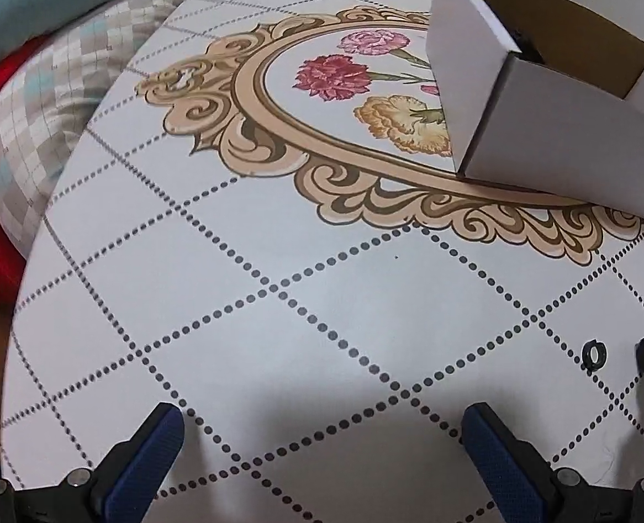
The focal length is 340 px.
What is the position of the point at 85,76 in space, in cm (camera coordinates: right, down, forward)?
(-21.3, -18.0, 22.1)

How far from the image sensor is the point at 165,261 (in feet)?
0.446

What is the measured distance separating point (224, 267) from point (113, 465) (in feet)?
0.283

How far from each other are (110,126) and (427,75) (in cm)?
20.0

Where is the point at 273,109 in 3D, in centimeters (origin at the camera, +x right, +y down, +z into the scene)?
(-2.5, -8.2, 16.8)

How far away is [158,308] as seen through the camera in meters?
0.128

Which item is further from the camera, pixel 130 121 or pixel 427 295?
pixel 130 121

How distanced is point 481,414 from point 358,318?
0.056 metres

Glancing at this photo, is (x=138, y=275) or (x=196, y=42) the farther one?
(x=196, y=42)

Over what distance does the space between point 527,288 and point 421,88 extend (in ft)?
0.406

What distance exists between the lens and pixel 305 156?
0.153 m

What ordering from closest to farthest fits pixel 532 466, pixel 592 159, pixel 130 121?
pixel 532 466
pixel 592 159
pixel 130 121

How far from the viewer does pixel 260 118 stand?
166mm

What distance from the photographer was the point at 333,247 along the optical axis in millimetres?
134

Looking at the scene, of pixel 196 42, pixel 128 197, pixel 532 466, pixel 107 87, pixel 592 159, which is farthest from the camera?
pixel 107 87

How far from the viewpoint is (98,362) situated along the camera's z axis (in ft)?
0.392

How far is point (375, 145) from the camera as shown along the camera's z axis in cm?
15.4

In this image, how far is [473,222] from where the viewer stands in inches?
5.35

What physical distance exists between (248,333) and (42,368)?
0.114 m

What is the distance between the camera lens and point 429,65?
182 mm

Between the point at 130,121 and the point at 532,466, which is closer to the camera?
the point at 532,466

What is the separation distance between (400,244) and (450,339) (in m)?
0.042

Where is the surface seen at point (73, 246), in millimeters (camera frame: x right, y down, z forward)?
(-130, -13, 144)
